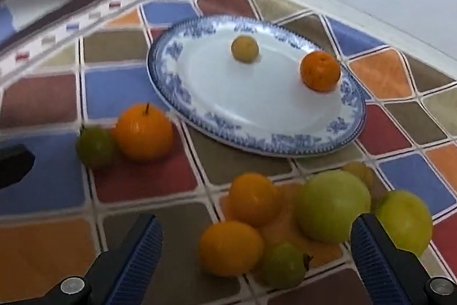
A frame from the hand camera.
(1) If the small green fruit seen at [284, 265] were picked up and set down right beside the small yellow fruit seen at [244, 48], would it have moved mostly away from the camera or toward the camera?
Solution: away from the camera
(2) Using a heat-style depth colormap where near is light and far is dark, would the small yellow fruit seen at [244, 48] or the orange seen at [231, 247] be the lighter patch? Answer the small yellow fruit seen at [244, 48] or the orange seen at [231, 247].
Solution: the orange
